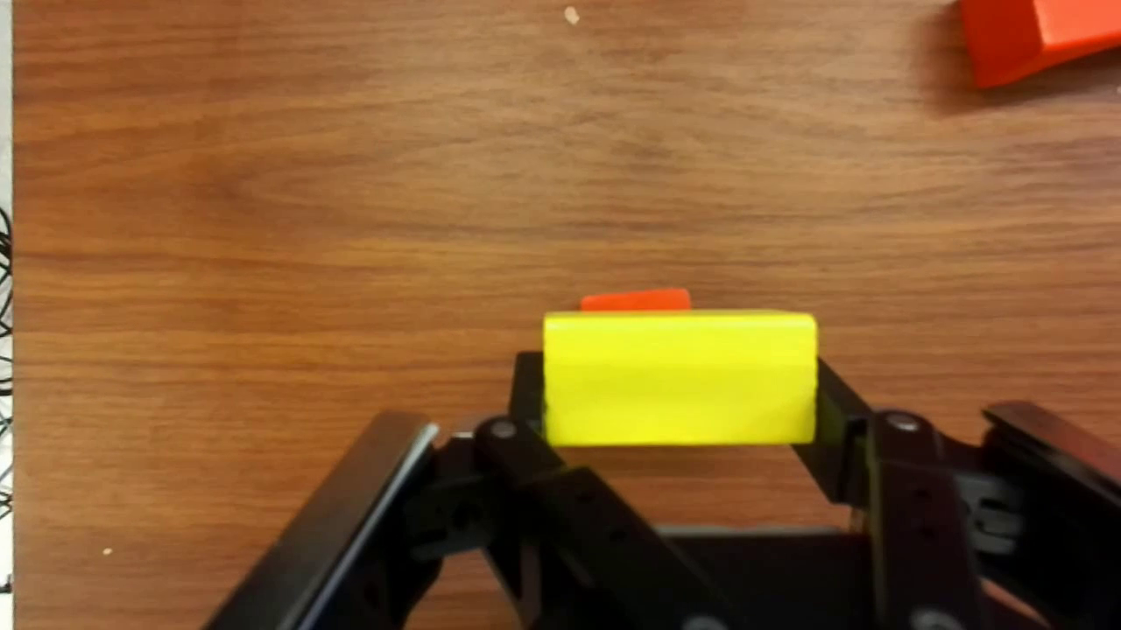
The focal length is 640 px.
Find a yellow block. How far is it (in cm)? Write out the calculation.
Pixel: (663, 377)
Edges: (545, 378), (815, 376)
Apparent size = sqrt((815 - 545)**2 + (378 - 376)**2) = 270 px
Physical size ~ 6.0 cm
Distance from the camera = focal length * physical size / apparent size = 640 * 6.0 / 270 = 14.2 cm
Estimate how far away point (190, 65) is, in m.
0.214
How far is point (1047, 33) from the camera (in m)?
0.170
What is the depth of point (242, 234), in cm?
21.4
